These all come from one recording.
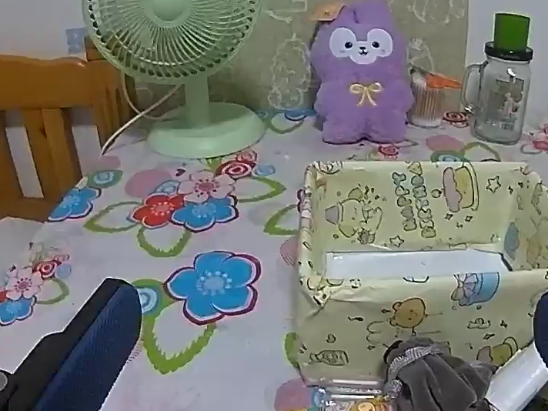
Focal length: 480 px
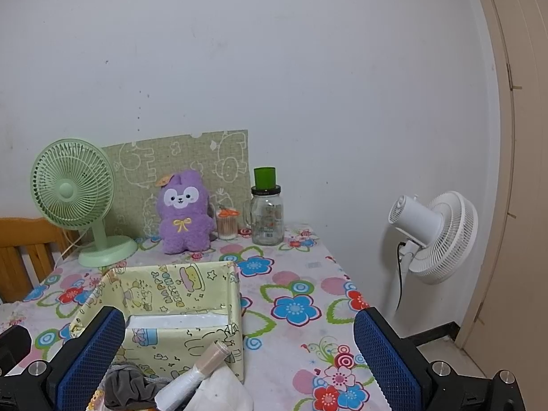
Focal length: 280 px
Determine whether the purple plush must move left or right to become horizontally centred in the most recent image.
right
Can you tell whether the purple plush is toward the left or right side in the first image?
right
